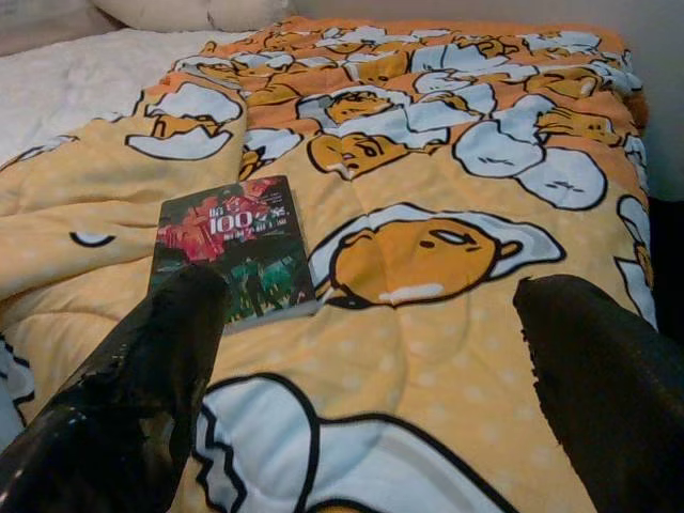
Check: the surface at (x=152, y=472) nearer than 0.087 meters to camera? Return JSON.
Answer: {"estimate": true}
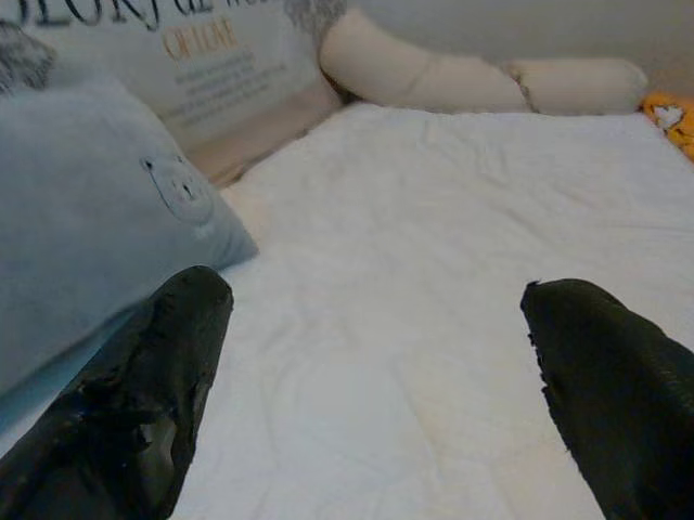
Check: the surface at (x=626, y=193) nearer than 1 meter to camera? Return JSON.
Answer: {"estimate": true}
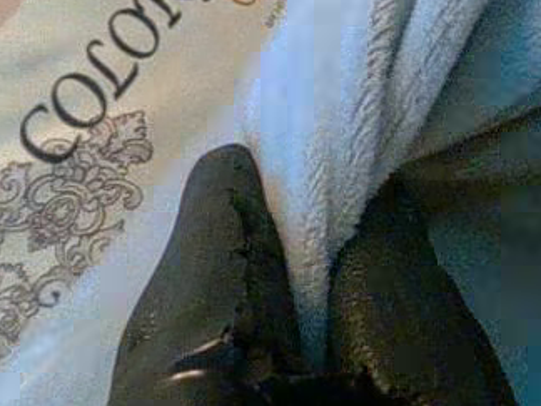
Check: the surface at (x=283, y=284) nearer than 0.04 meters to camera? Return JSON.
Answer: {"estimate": false}
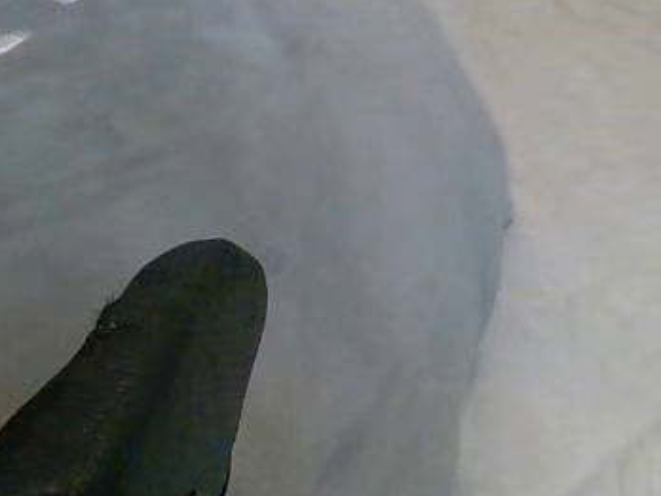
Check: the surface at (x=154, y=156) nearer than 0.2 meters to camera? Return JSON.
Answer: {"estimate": true}
